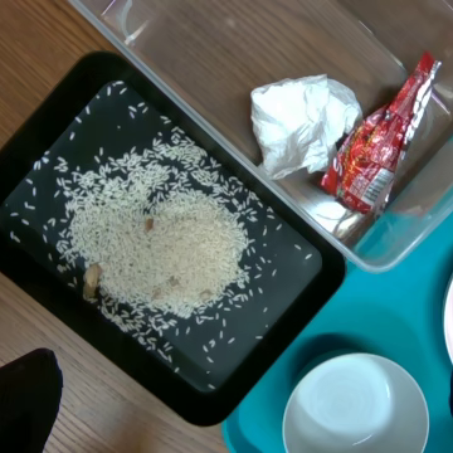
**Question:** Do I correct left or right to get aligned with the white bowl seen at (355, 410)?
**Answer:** Right.

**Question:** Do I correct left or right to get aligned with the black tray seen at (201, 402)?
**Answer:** Left.

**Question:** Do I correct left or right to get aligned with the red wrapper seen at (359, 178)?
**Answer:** Right.

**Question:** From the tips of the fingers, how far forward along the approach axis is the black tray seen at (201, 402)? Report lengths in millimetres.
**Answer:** 185 mm.

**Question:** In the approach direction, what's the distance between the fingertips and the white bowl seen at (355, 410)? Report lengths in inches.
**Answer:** 7.4 in.

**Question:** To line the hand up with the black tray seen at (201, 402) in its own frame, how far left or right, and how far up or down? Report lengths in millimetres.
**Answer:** Left by 49 mm, down by 224 mm.

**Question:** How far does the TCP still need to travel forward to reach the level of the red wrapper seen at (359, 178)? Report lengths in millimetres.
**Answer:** 258 mm.

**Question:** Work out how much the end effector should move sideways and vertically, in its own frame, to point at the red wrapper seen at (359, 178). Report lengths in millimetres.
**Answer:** Right by 85 mm, down by 42 mm.

